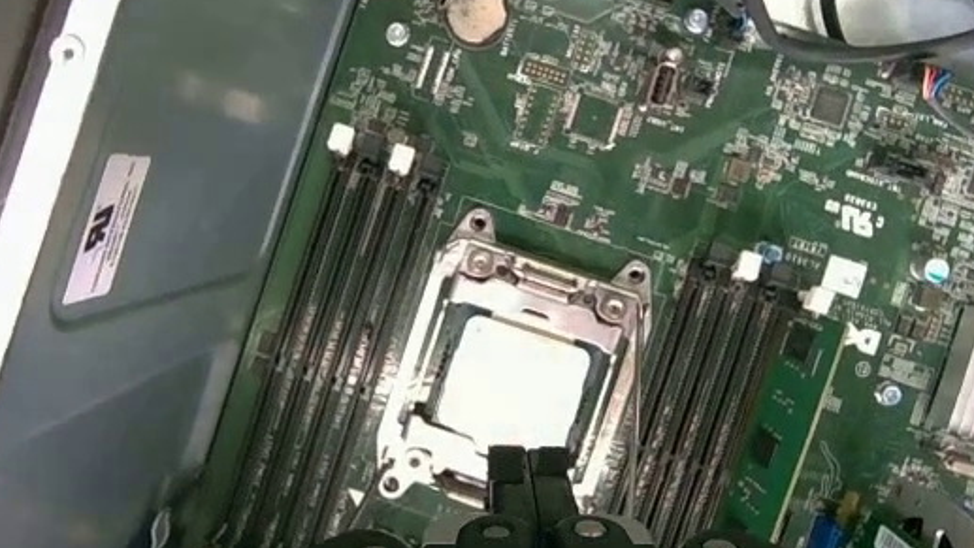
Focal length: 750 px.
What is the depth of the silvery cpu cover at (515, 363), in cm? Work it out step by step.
Actual span: about 7.9 cm
Edge pixels: (402, 353), (639, 375)
Span in pixels = sqrt((639 - 402)^2 + (375 - 353)^2) = 238 px
Distance = focal length * actual span / span in pixels = 750 * 7.9 / 238 = 24.9 cm
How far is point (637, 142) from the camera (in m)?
0.252
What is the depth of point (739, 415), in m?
0.246
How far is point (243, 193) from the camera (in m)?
0.213
